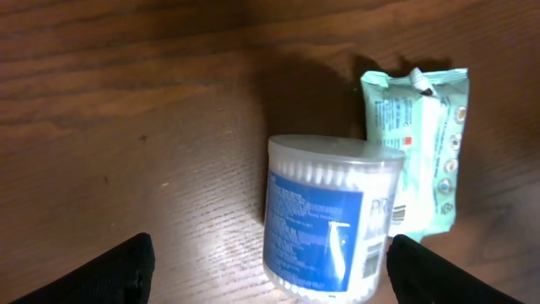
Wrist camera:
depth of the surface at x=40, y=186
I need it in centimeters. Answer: 17.8 cm
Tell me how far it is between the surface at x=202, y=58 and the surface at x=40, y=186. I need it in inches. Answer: 5.3 in
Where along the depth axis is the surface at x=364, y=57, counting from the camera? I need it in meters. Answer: 0.199 m
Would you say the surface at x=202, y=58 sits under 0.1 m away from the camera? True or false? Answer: False
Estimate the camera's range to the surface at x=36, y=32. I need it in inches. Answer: 6.4 in
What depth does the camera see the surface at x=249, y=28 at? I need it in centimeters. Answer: 18.2 cm
